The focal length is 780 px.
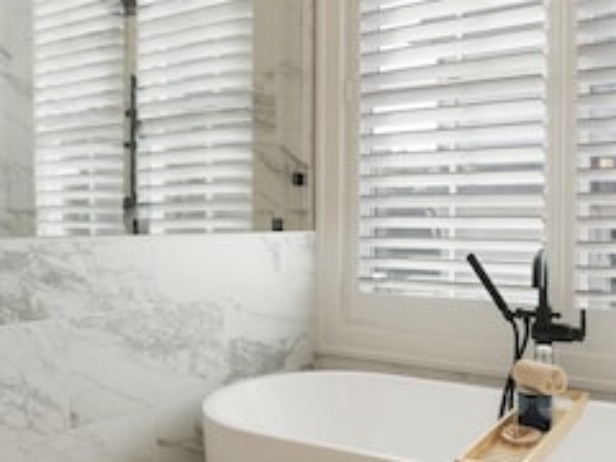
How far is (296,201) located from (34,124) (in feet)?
3.04

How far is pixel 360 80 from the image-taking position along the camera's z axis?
267 centimetres

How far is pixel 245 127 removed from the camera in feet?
8.84

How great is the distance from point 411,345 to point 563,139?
0.83m

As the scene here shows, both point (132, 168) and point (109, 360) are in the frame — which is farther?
point (132, 168)

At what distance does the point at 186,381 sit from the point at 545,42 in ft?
4.78

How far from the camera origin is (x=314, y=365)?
111 inches

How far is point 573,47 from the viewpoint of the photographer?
222cm

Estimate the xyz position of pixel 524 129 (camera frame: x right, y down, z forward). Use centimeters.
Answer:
(66, -31, 235)

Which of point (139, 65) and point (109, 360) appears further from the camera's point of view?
point (139, 65)

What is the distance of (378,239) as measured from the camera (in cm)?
266

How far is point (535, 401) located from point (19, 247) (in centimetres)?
136

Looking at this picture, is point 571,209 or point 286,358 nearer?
point 571,209

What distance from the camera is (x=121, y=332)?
6.92 ft

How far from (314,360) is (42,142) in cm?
120

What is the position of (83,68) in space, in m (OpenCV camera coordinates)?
(-0.69, -0.50, 2.42)

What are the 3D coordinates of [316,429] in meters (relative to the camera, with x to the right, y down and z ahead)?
(0.03, 0.60, 2.34)

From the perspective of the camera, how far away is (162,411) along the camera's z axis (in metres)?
2.23

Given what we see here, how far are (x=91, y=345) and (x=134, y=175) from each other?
0.62 meters

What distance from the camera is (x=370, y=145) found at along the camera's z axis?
2.65m

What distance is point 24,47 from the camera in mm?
2309
